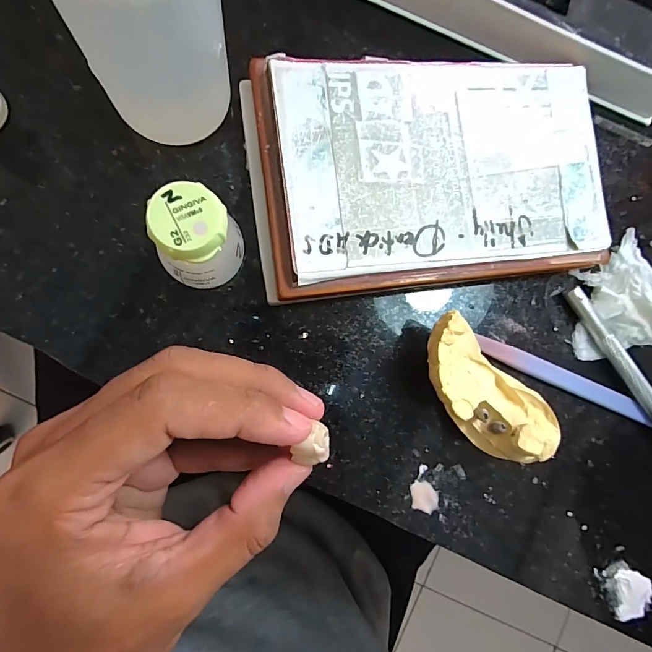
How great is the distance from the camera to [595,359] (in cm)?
18.8

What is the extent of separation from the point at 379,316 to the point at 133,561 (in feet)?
0.414

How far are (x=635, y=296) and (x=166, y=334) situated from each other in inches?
8.36

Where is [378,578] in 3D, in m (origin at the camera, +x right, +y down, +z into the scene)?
(0.057, 0.272, 0.414)

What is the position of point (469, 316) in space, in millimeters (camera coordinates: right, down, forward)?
(68, -5, 183)

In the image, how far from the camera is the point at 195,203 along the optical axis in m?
0.123

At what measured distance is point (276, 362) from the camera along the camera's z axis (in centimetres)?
16.6

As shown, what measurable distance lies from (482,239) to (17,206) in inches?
7.39

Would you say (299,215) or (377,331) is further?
(377,331)

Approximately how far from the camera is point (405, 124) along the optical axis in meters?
0.158

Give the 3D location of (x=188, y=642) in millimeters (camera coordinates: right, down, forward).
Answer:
(-93, 215, 261)

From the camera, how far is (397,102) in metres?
0.157

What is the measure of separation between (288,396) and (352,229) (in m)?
0.069

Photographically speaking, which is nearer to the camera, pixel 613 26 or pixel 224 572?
pixel 224 572

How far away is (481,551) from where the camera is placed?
0.176 meters

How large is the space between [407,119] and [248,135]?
6.5cm

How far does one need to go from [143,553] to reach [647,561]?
9.08 inches

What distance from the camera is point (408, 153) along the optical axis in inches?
6.18

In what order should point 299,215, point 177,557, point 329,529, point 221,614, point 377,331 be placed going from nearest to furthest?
point 177,557, point 299,215, point 377,331, point 221,614, point 329,529

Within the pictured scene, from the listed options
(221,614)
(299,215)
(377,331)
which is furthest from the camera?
(221,614)

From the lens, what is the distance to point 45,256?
0.504ft

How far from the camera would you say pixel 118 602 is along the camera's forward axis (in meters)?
0.113

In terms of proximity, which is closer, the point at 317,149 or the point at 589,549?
the point at 317,149
